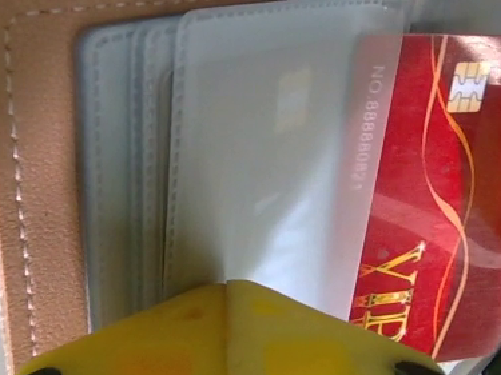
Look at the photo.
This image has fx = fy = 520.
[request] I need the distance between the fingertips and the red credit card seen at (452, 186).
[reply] About 6 cm
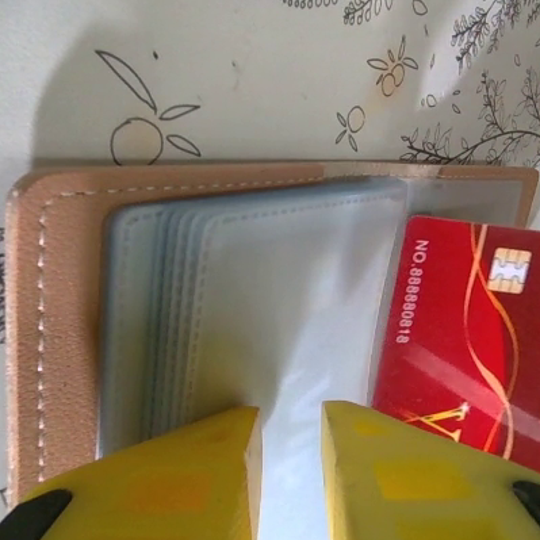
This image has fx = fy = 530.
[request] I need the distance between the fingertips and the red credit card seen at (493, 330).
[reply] About 6 cm
